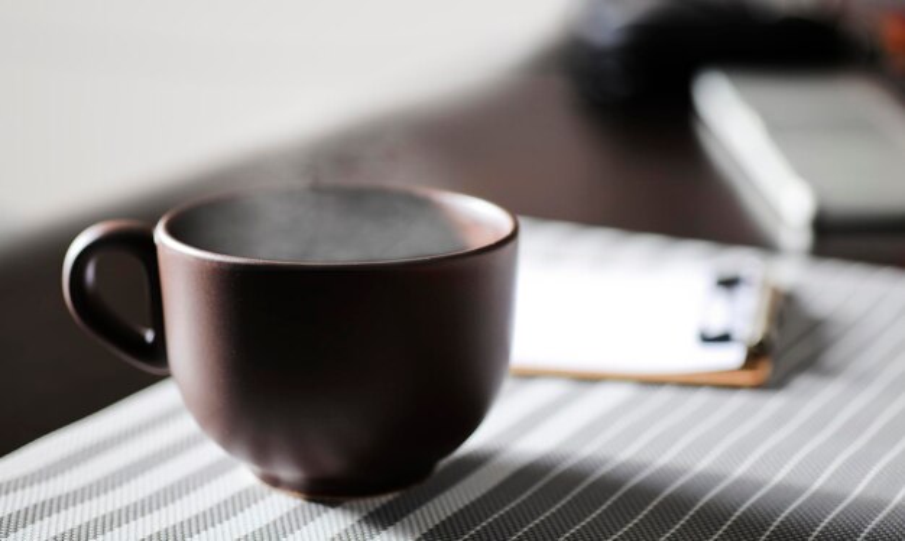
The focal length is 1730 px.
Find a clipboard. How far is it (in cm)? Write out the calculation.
Position in the image: (670, 336)
Edges: (516, 318), (774, 324)
Size in the image = sqrt((774 - 516)^2 + (324 - 318)^2) = 258 px
Physical size: about 9.2 cm
Distance = focal length * physical size / size in the image = 1730 * 9.2 / 258 = 61.7 cm
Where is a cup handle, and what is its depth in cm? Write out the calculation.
Position in the image: (96, 307)
Edges: (94, 224), (145, 371)
Size in the image = sqrt((145 - 94)^2 + (371 - 224)^2) = 156 px
Physical size: about 4.4 cm
Distance = focal length * physical size / size in the image = 1730 * 4.4 / 156 = 48.8 cm
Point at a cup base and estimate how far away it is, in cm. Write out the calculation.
Position in the image: (344, 486)
Edges: (258, 478), (432, 472)
Size in the image = sqrt((432 - 258)^2 + (478 - 472)^2) = 174 px
Physical size: about 4.8 cm
Distance = focal length * physical size / size in the image = 1730 * 4.8 / 174 = 47.7 cm
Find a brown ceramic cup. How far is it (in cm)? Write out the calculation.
Position in the image: (320, 326)
Edges: (64, 291), (506, 347)
Size in the image = sqrt((506 - 64)^2 + (347 - 291)^2) = 446 px
Physical size: about 11.9 cm
Distance = focal length * physical size / size in the image = 1730 * 11.9 / 446 = 46.2 cm
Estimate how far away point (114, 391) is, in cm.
56.6
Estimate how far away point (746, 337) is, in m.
0.593
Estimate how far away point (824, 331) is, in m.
0.625
